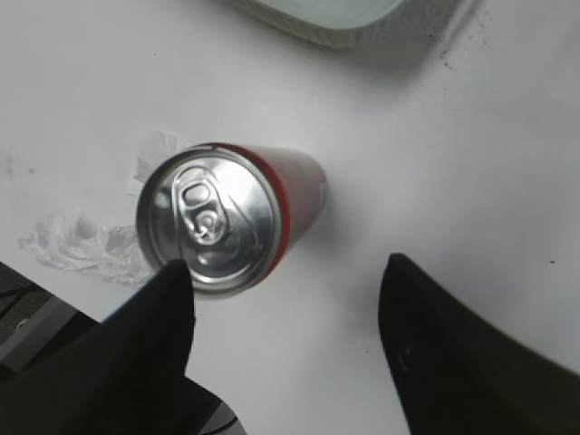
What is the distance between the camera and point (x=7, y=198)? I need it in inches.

13.2

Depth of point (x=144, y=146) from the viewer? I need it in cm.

29.8

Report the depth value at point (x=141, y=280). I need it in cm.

30.4

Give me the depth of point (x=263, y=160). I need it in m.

0.161

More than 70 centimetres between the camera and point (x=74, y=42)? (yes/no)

No.

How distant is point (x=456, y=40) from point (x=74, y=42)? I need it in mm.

254

